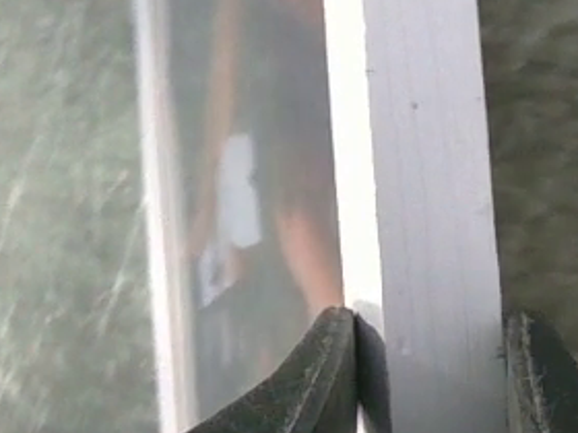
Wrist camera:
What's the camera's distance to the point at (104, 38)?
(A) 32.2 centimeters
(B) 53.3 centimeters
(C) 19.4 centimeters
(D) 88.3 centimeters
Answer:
(B)
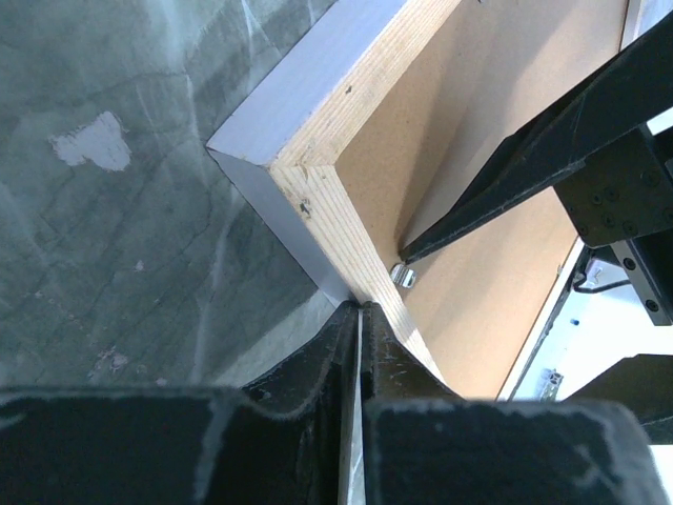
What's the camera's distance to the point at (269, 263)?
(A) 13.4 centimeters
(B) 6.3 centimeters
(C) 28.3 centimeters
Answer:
(A)
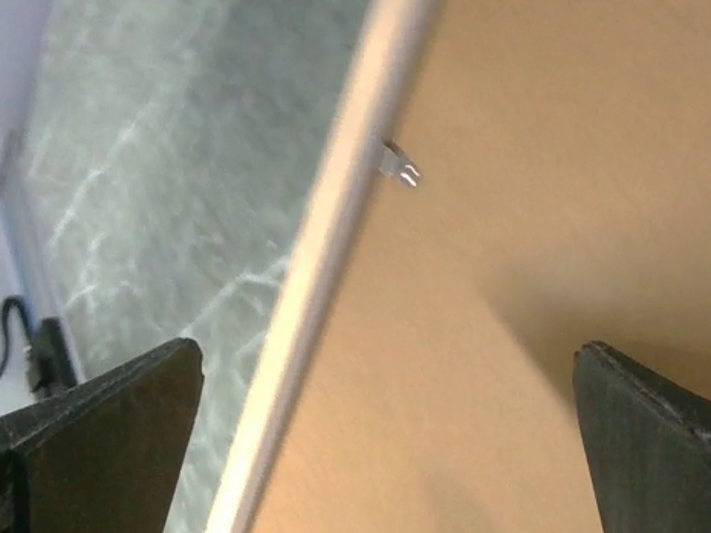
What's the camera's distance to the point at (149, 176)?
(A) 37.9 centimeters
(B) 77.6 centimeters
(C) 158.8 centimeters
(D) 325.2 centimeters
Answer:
(A)
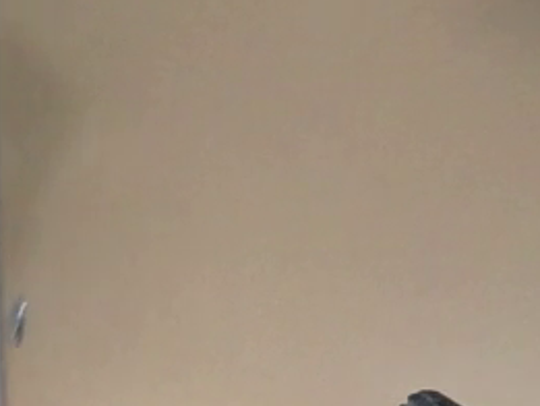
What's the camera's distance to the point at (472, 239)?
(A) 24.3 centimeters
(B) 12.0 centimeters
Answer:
(A)
